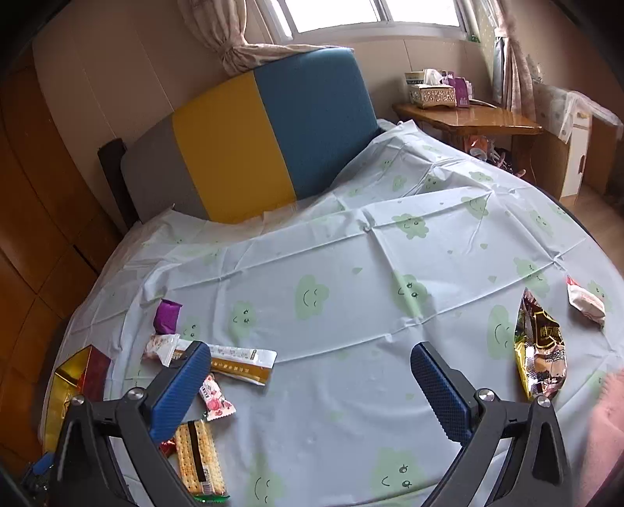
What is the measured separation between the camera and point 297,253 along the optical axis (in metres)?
0.370

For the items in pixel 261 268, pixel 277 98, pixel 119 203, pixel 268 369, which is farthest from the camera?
pixel 119 203

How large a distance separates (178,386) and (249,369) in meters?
0.188

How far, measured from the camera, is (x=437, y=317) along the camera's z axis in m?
0.233

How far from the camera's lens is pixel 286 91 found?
2.190 ft

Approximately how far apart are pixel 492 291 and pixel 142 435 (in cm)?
32.3

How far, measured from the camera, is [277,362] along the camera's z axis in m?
0.257

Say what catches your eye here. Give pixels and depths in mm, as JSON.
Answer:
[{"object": "cracker pack", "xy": [199, 456], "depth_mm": 174}, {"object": "counter", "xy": [351, 273], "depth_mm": 314}]

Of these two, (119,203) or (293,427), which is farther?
(119,203)

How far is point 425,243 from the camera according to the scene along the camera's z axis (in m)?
0.308

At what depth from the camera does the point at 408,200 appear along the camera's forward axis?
383 millimetres

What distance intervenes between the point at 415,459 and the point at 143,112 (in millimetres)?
1509

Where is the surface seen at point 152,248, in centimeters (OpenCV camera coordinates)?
(-47.1, -7.2, 60.3)

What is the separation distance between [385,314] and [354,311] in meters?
0.036

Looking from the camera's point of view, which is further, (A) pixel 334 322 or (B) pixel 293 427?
(A) pixel 334 322

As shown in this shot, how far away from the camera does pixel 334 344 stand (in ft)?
0.833

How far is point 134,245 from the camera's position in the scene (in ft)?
2.287

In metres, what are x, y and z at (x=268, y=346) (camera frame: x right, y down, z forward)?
(-0.050, 0.089, 0.275)
